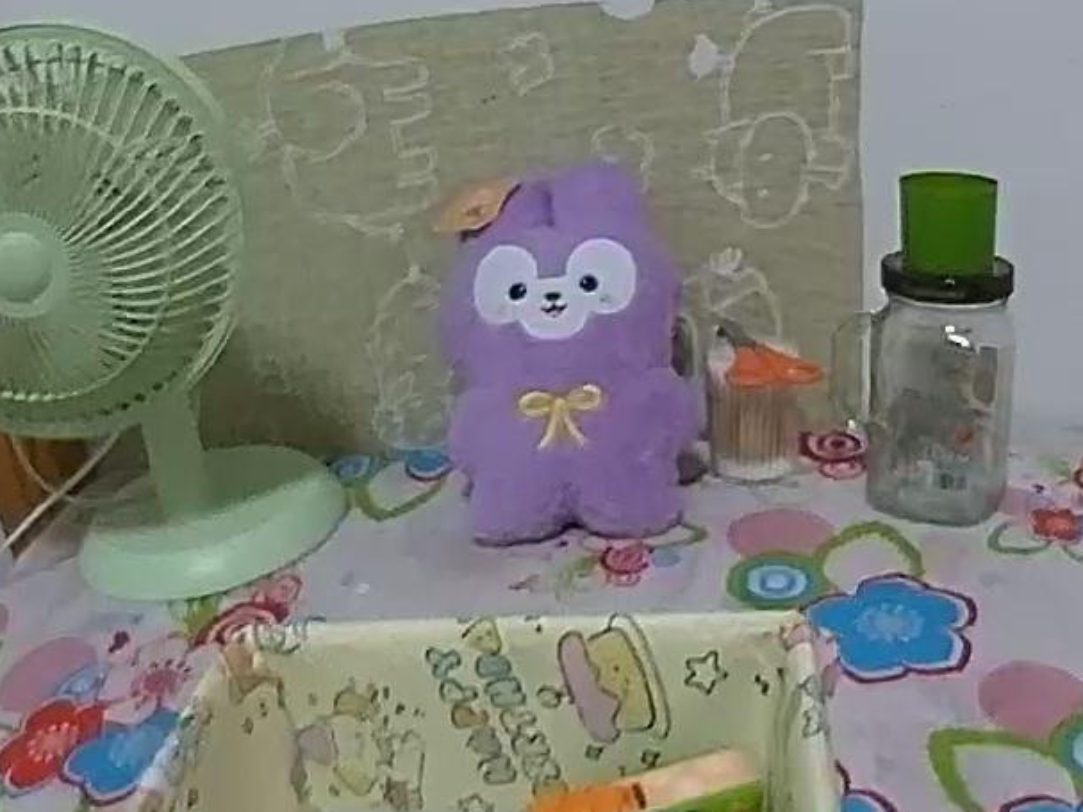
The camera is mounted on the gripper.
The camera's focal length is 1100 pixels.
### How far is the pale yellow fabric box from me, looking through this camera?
37.0 cm

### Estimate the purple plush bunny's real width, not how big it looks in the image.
12.1 cm

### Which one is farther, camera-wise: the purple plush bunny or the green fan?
the purple plush bunny

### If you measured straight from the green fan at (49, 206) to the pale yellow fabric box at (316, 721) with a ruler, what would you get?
27.6 cm

